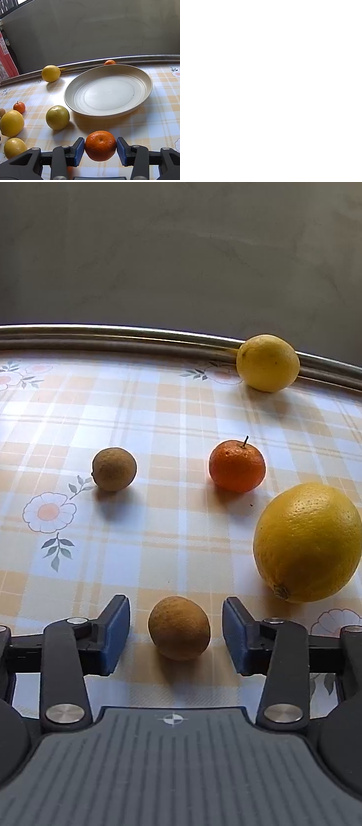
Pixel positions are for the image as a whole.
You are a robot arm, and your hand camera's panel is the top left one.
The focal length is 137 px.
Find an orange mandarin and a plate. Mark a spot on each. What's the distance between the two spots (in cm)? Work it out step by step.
Orange mandarin: at (100, 145), depth ≈ 12.4 cm
Plate: at (144, 88), depth ≈ 28.6 cm
Gap across the image ≈ 12.3 cm
Depth gap = 28.6 - 12.4 = 16.2 cm
Straight-line distance = √(gap across the image² + depth gap²) = √(12.3² + 16.2²) = 20.3 cm
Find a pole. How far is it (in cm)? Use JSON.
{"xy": [155, 58], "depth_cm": 37.8}
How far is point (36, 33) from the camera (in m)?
1.249
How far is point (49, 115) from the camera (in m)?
0.239
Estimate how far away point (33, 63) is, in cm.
150.5
